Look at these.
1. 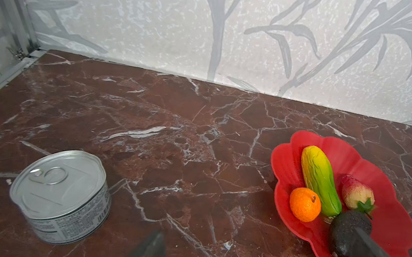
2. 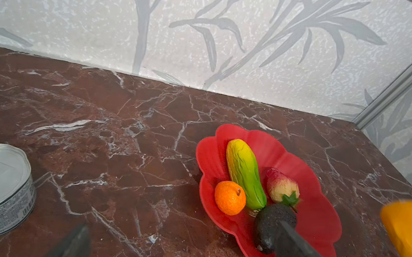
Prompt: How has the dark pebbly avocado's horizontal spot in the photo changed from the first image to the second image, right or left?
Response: left

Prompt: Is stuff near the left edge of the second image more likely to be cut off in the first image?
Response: no

